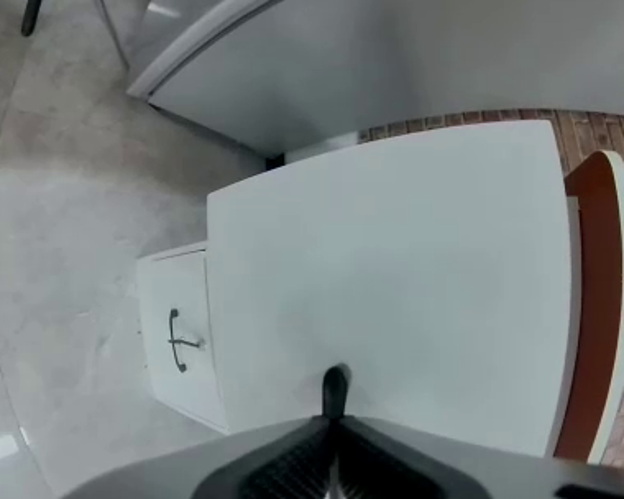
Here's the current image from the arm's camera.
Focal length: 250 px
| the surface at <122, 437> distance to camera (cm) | 38.5 |
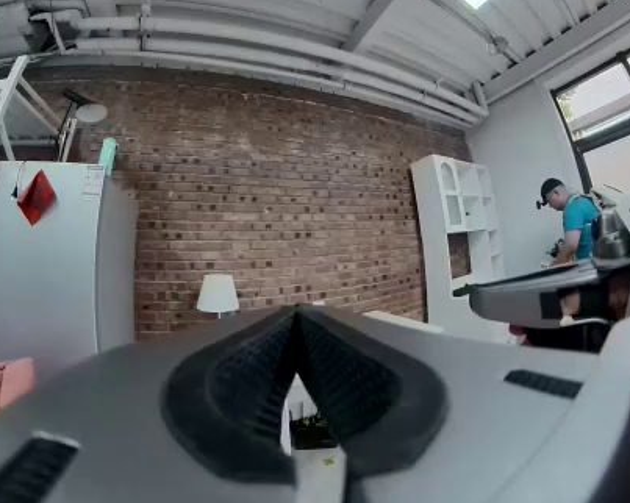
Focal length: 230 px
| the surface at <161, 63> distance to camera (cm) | 105.8 |
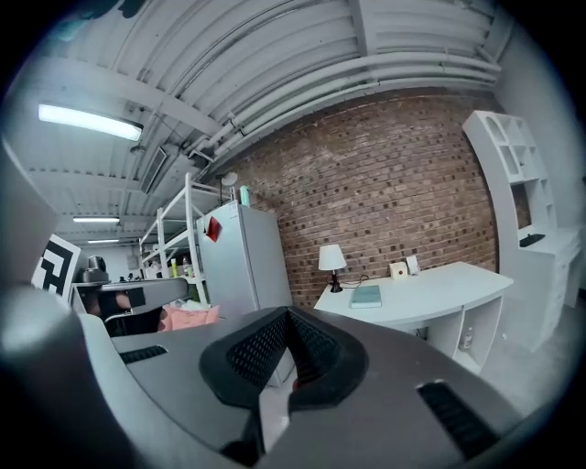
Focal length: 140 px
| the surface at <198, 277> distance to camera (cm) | 97.7 |
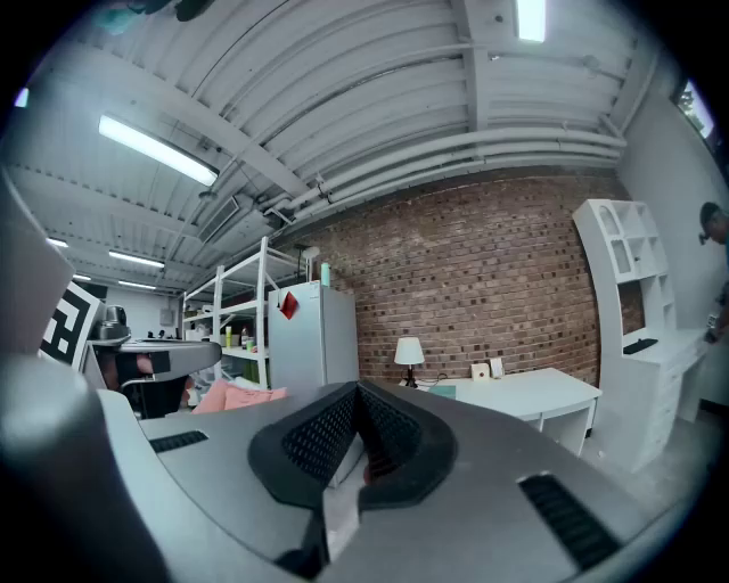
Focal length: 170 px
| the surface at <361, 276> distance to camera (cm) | 158.6 |
